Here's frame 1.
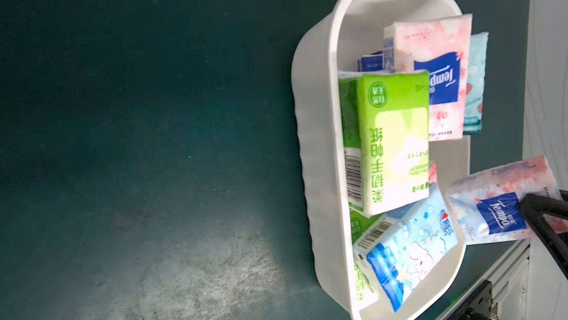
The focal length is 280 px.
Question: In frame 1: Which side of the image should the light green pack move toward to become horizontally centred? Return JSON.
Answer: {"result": "left"}

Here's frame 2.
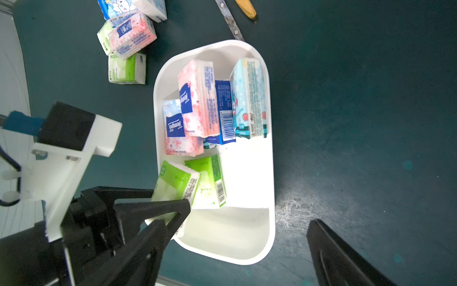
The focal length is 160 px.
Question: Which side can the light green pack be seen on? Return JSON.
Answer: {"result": "left"}

